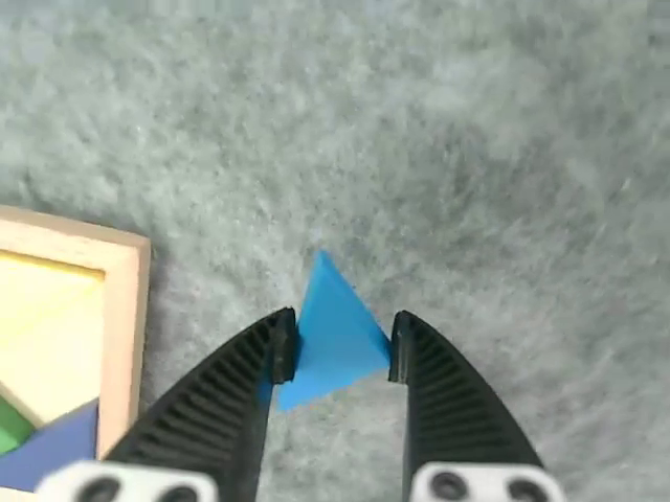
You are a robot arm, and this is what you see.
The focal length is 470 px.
Question: Range to pixel <136, 468>?
Answer: It's about 0.075m away.

Question: How much is the distance from the blue triangle at <332, 331> to pixel <487, 179>?
Answer: About 0.063m apart.

Question: camera to the blue triangle at <332, 331> distance pls
Answer: Maybe 0.122m.

Question: I'd like the distance from the camera to pixel <46, 46>.
Answer: Pixel <46, 46> sits about 0.123m away.

